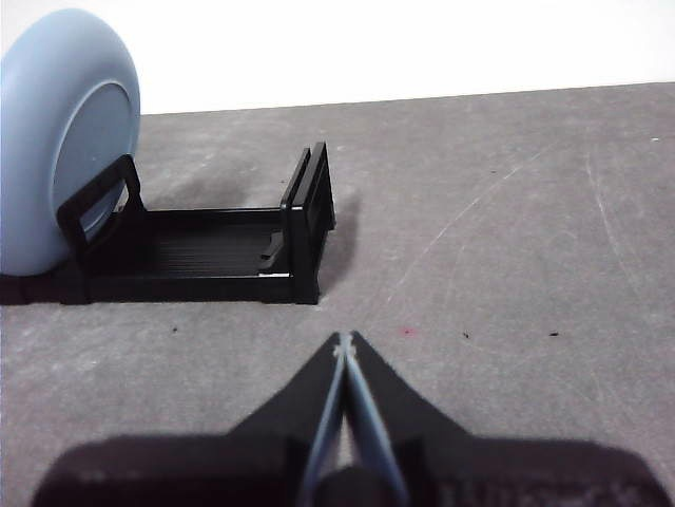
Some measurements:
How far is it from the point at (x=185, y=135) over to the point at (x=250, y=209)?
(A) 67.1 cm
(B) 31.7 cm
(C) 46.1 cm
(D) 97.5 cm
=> (B) 31.7 cm
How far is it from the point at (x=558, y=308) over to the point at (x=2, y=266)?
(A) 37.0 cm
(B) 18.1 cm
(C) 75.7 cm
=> (A) 37.0 cm
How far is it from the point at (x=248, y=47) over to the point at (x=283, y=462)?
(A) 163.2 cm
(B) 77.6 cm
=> (B) 77.6 cm
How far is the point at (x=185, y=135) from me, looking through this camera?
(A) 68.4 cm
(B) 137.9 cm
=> (A) 68.4 cm
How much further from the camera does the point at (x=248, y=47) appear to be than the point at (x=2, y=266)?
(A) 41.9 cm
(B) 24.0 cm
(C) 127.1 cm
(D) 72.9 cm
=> (A) 41.9 cm
